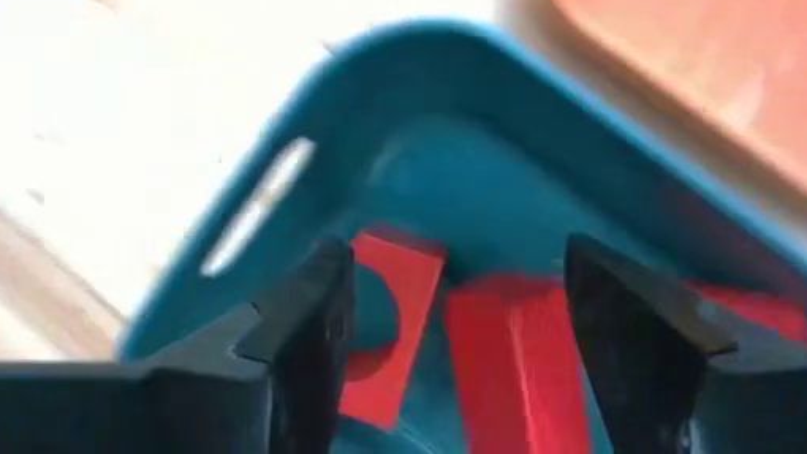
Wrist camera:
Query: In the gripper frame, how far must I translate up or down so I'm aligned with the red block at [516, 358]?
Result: The up/down move of the end effector in its own frame that lines it up with the red block at [516, 358] is 4.2 cm down.
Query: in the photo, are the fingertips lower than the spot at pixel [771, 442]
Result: No.
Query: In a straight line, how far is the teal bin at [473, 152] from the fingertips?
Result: The fingertips are 8.7 cm from the teal bin at [473, 152].
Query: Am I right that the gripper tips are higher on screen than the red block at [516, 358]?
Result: Yes.
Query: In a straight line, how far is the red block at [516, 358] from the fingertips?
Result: The fingertips are 5.1 cm from the red block at [516, 358].
